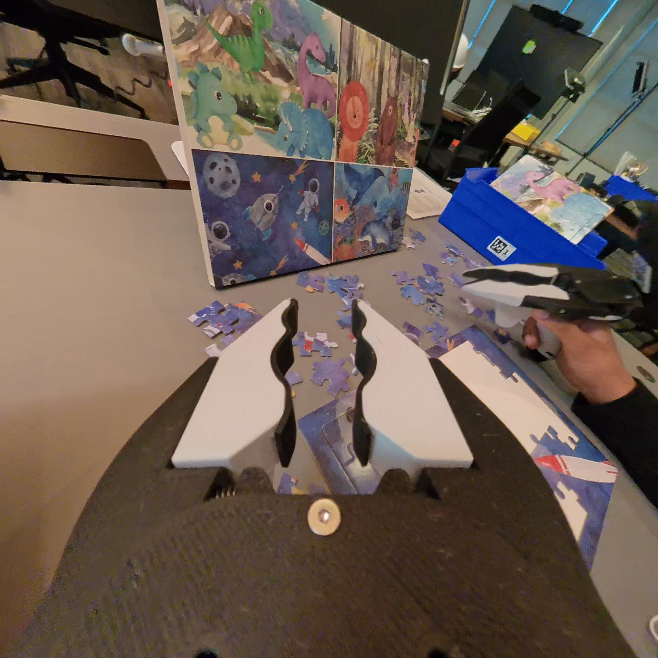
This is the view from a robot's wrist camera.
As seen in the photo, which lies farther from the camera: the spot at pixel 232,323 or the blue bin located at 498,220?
blue bin located at 498,220

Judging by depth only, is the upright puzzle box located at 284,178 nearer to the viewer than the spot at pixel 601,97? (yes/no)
Yes.

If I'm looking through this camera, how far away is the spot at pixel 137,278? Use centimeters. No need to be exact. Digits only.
24

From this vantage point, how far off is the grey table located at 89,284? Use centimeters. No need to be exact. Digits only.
22

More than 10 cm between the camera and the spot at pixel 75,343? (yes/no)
Yes.

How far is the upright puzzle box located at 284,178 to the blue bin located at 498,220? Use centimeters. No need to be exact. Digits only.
43

